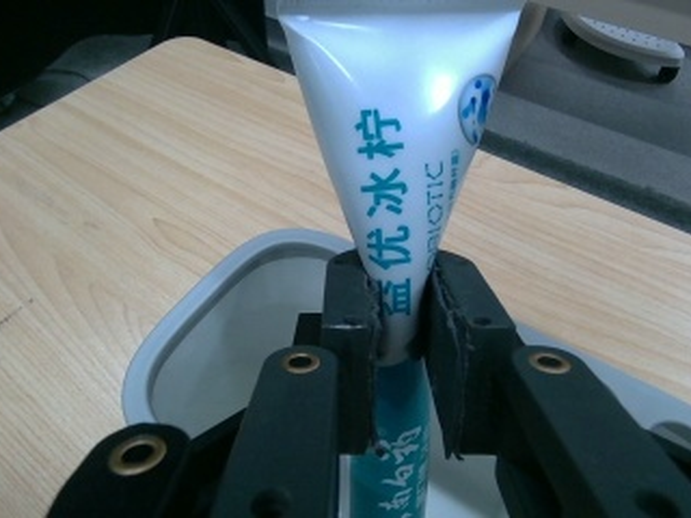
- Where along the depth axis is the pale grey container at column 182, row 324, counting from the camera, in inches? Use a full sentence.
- The pale grey container at column 182, row 324 appears at a camera distance of 5 inches.
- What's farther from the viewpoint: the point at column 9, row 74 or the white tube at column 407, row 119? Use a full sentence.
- Given the point at column 9, row 74 and the white tube at column 407, row 119, the farther one from the lens is the point at column 9, row 74.
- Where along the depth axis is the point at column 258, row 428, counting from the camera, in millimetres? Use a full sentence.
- The point at column 258, row 428 has a depth from the camera of 58 millimetres.
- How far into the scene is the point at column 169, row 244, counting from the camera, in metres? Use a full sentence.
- Measured from the camera, the point at column 169, row 244 is 0.28 metres away.
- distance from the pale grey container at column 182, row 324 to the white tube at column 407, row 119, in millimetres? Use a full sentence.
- Taking depth into account, the pale grey container at column 182, row 324 and the white tube at column 407, row 119 are 82 millimetres apart.
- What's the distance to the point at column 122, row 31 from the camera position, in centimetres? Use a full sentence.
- The point at column 122, row 31 lies at roughly 138 centimetres from the camera.
